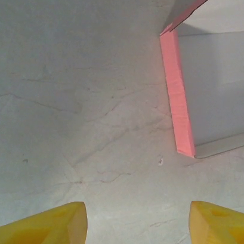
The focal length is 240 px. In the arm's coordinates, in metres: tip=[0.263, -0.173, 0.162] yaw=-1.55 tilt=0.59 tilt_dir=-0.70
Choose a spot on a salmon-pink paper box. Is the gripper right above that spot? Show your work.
Salmon-pink paper box: at (178, 95)
Going straight down, the gripper lands at: (76, 159)
Error right in the picture ≈ 0.100 m
Error up in the picture ≈ 0.062 m
Picture right, in the arm's axes = (cos(yaw), sin(yaw)) = (cos(-1.55), sin(-1.55)) = (0.021, -1.000)
Picture up, in the arm's axes = (-sin(yaw), cos(yaw)) = (1.000, 0.021)
Move = error right * picture right + error up * picture up = 0.100 * (0.021, -1.000) + 0.062 * (1.000, 0.021) = (0.064, -0.099) m
Goal = tip + move = (0.263, -0.173) + (0.064, -0.099) = (0.327, -0.272) m
Length of the move = sqrt(0.064^2 + (-0.099)^2) = 0.118 m
Lined up (within 0.02 m)? 0.118 >= 0.02, so no
